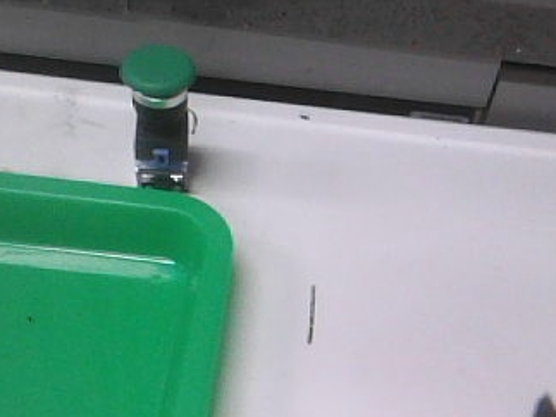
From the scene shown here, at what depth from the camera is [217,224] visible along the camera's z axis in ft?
1.431

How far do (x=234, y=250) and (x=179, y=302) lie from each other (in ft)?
0.154

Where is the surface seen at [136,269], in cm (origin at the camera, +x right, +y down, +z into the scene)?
(-7.4, 3.2, 44.7)

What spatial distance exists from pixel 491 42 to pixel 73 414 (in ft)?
1.028

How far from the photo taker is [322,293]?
0.447 m

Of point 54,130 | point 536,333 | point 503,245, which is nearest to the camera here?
point 536,333

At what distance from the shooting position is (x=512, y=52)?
1.662 ft

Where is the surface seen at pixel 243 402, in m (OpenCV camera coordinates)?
(-0.016, 0.092, 0.397)

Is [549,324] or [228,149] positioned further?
[228,149]

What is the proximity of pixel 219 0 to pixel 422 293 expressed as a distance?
0.670 feet

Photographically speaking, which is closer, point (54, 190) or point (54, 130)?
point (54, 190)

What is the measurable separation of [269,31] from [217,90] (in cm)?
7.0

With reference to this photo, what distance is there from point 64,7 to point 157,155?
11.4 cm

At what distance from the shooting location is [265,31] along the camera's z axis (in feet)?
1.688

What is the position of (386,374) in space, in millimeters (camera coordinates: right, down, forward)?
(54, 82, 415)

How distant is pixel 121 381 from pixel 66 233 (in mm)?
92

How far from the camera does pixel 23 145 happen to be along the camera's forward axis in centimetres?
50.7

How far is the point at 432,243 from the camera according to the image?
48.0 cm

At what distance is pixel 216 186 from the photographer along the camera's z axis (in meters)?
0.497

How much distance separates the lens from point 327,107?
55.9cm

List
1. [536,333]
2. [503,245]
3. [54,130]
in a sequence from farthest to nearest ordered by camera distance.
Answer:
1. [54,130]
2. [503,245]
3. [536,333]

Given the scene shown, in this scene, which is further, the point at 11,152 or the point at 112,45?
the point at 112,45

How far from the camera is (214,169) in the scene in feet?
1.661
